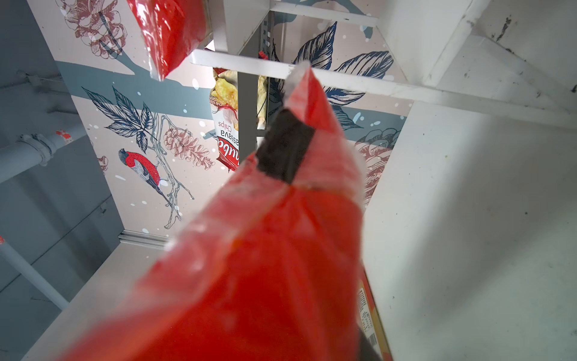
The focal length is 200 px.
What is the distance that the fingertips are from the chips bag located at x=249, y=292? 17 mm
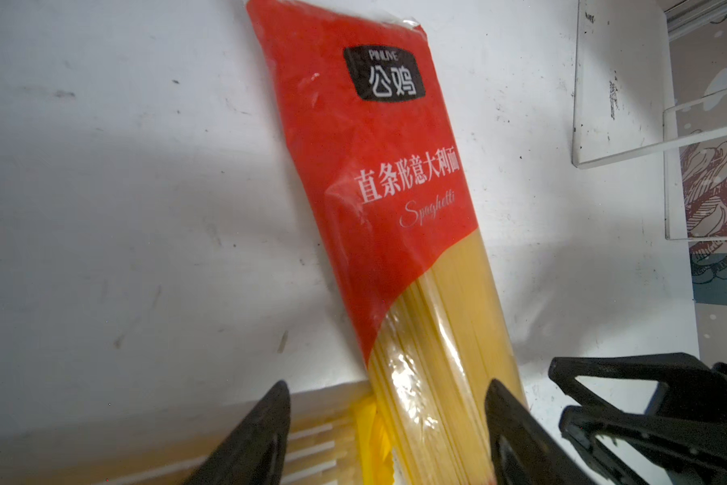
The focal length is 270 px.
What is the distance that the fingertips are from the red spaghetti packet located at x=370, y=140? 87 mm
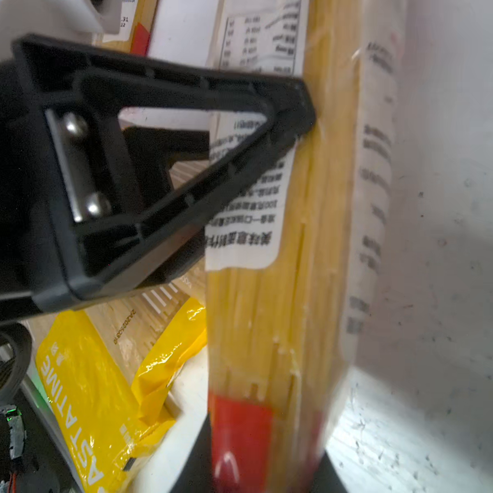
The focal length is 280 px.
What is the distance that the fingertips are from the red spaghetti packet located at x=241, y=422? 31 mm
